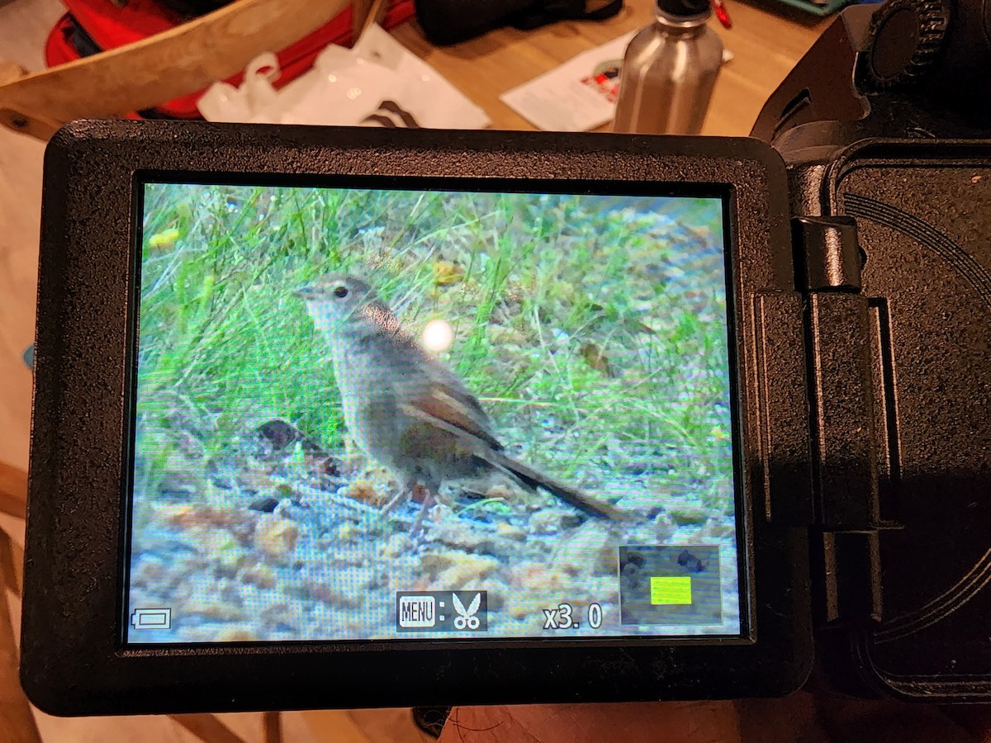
Give the 3D distance separating the camera lcd screen at 430,419 and the camera hinge cover at 827,253. I need it in metres. Answer: 0.045
What's the as-the-crow-flies distance from pixel 419,547 to the screen bezel at 296,669? I need it in metres. Answer: 0.017
dist pixel 945,174 to pixel 668,428? I need it in metres. Answer: 0.043
Could you estimate how far the camera hinge cover at 827,253 is from the camera? I need it in metres. Answer: 0.098
